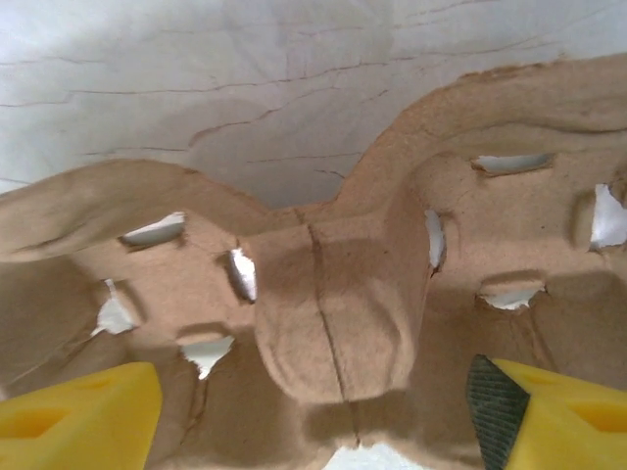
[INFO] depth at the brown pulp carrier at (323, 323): 84 mm
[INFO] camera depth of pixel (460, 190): 110 mm
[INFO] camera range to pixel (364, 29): 95 mm
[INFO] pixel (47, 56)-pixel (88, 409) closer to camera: Pixel (88, 409)
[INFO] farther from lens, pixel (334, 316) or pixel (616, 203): Pixel (616, 203)
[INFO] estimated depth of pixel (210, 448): 117 mm
